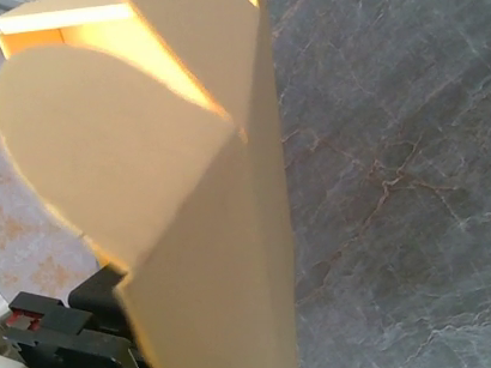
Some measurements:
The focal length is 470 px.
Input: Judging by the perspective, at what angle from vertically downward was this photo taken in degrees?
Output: 50
